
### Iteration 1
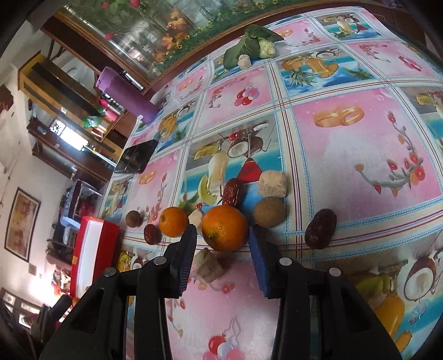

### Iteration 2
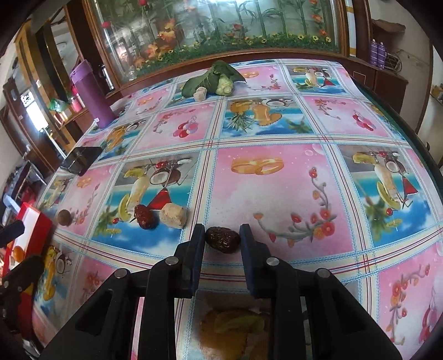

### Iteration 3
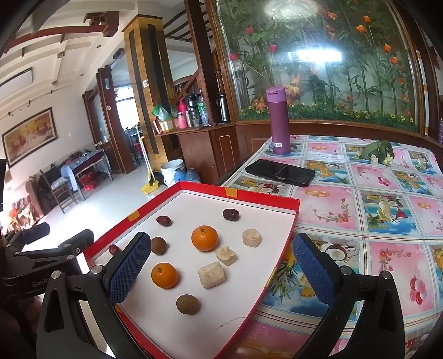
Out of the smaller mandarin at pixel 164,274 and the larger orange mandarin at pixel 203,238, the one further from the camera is the larger orange mandarin.
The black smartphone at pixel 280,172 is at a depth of 39.0 cm.
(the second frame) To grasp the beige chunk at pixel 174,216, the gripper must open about 2.4 cm.
